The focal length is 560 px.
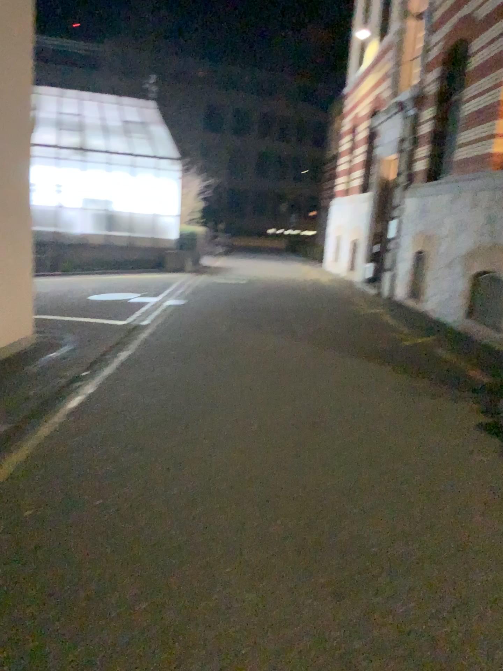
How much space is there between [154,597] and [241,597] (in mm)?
348

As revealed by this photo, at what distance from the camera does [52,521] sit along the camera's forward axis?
2.77 m

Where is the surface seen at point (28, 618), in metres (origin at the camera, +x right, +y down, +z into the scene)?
(-0.83, 1.09, 2.09)

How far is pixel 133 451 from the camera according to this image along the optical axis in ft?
12.0

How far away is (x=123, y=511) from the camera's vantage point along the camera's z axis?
9.47 ft

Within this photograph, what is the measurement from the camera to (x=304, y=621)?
2139 millimetres

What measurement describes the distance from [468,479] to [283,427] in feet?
4.47

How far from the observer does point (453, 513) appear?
9.98 ft

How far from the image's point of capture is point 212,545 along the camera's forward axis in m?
2.62

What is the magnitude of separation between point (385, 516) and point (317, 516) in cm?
37

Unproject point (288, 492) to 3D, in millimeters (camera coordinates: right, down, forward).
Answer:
(215, 940, 3176)

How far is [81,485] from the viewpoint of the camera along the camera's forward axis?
315 cm

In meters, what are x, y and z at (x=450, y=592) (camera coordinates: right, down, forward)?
(0.85, 1.12, 2.37)

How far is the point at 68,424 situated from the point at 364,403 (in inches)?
97.3

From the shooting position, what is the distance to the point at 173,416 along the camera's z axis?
4.35 meters

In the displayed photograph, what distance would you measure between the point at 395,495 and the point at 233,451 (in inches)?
43.3

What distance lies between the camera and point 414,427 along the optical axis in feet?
14.4
